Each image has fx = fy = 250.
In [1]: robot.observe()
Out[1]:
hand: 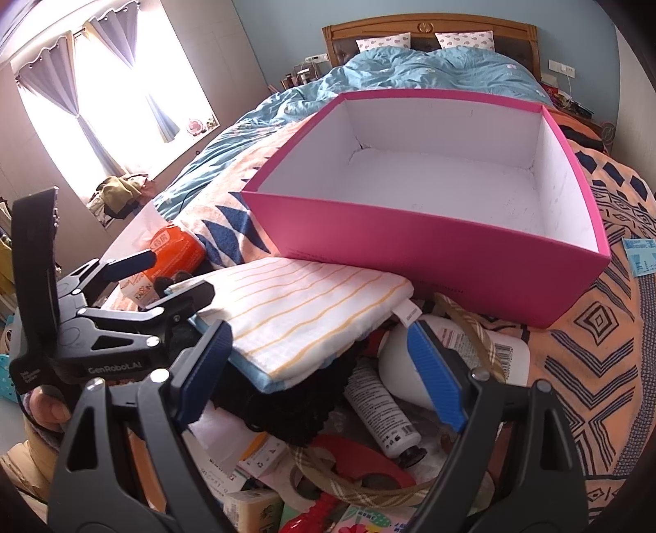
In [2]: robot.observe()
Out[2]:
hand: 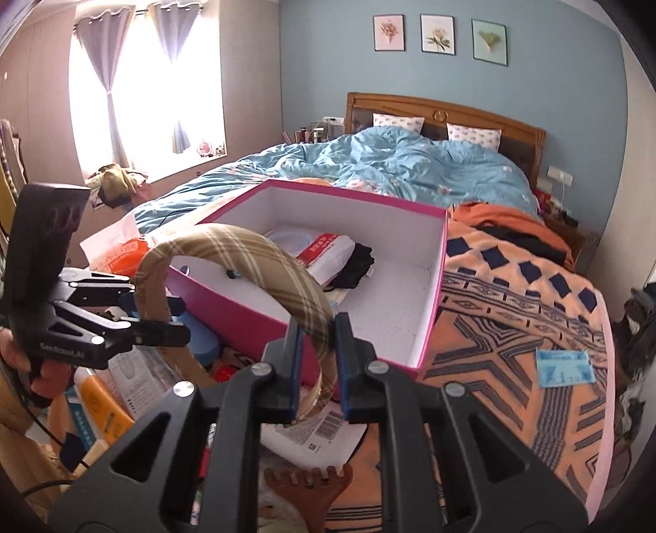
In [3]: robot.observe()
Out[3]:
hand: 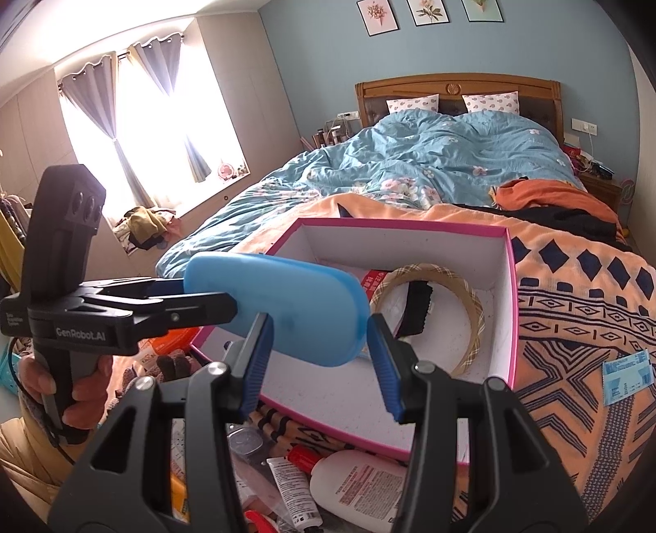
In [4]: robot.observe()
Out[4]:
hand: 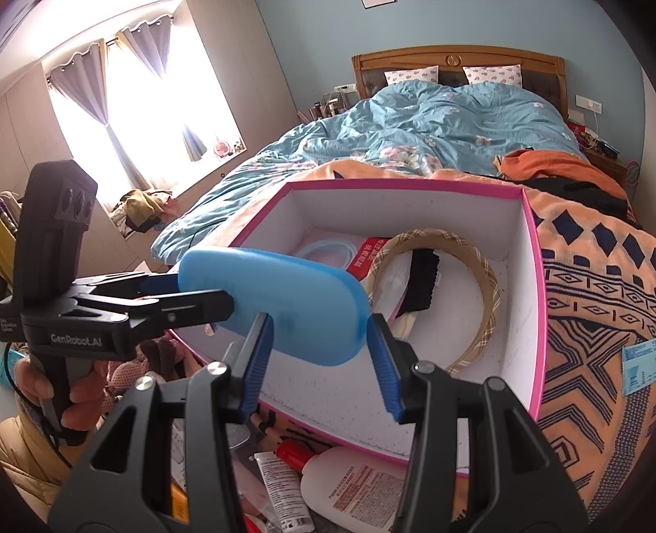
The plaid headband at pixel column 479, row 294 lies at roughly 0.231 m from the camera.
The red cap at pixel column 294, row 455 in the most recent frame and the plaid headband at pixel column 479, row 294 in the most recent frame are 0.241 m apart.
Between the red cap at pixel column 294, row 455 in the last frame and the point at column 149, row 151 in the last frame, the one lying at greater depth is the point at column 149, row 151 in the last frame.
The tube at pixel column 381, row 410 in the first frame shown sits 0.135 m from the camera.
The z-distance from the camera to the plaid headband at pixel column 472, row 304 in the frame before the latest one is 0.253 m.
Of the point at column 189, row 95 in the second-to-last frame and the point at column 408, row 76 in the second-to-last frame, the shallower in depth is the point at column 408, row 76 in the second-to-last frame.
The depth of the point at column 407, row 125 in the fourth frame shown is 0.934 m.
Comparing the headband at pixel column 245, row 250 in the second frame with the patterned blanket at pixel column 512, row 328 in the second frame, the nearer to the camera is the headband.
